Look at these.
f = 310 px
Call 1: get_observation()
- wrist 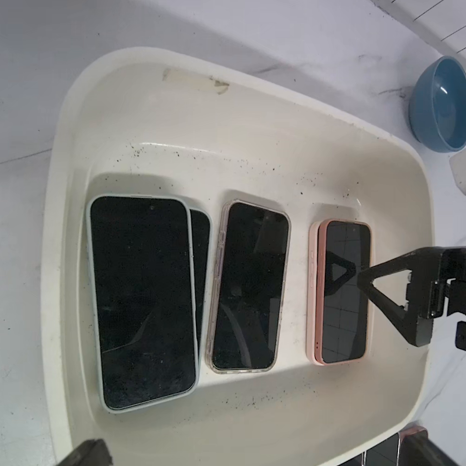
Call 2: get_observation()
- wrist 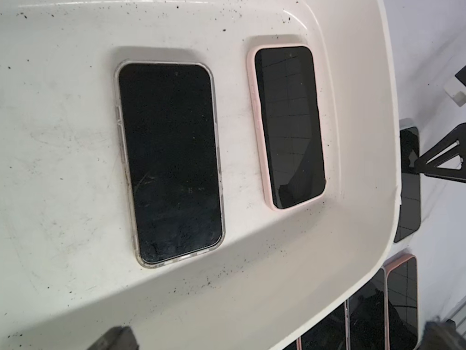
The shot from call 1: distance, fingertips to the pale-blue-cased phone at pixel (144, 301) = 161 millimeters
